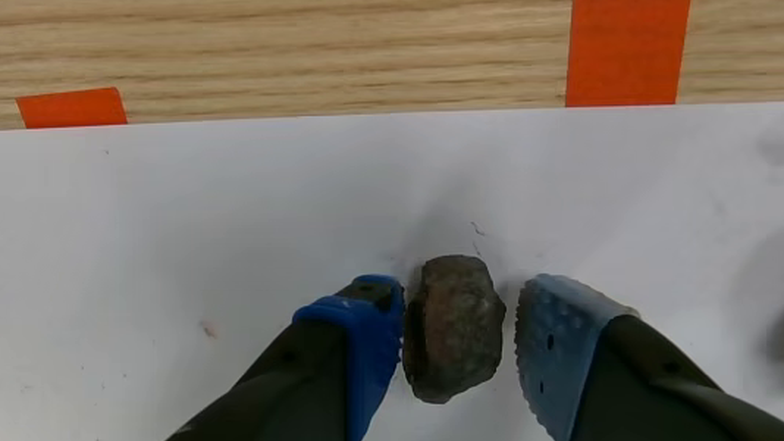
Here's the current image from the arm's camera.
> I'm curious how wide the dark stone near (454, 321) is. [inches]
Maybe 0.8 inches.
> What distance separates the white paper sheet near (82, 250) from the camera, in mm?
Estimated at 121 millimeters.
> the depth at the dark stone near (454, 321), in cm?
The depth is 12.1 centimeters.
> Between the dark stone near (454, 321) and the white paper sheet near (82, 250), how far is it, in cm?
It comes to 8.0 centimeters.
